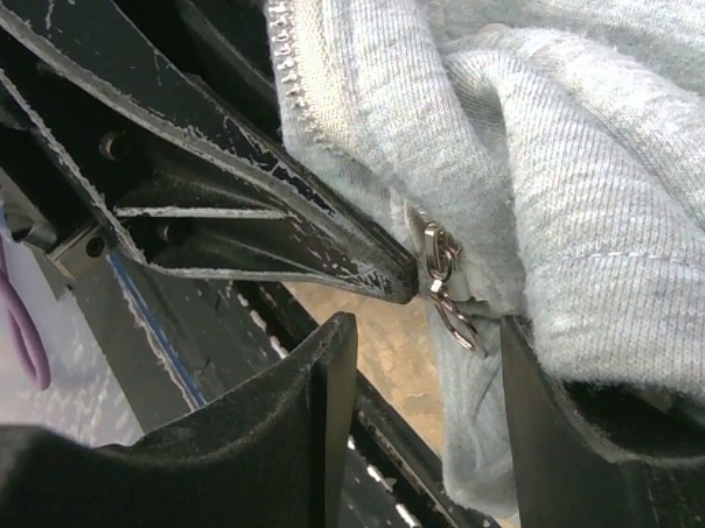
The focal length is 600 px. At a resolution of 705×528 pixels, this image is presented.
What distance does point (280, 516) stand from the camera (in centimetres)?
7.6

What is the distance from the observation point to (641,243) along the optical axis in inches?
3.39

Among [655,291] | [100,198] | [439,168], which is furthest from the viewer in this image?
[100,198]

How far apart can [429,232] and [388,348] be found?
97 mm

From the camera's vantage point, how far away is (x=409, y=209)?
0.139 meters

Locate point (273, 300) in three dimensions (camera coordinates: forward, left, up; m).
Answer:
(0.280, 0.035, -0.017)

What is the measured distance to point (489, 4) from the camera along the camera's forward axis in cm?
14.2

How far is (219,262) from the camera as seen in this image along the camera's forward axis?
169 millimetres

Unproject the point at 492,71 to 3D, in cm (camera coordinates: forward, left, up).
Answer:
(10.6, -2.6, 3.5)

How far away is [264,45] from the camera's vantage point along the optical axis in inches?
5.68

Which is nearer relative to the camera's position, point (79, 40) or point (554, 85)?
point (554, 85)

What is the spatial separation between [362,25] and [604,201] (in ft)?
0.180

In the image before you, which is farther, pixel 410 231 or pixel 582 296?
pixel 410 231

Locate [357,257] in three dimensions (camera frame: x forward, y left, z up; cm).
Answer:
(14.4, -0.2, 0.2)

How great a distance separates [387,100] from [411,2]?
2.4 cm

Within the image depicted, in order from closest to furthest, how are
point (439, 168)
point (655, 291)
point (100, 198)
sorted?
point (655, 291) → point (439, 168) → point (100, 198)

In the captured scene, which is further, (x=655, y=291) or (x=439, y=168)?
(x=439, y=168)

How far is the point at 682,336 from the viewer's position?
8.1cm

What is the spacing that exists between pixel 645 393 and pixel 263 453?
5.7 centimetres

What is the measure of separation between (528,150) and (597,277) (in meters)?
0.025

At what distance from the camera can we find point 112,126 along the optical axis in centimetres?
15.0

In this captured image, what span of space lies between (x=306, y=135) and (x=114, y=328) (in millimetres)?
280

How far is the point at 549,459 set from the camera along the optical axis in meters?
0.081
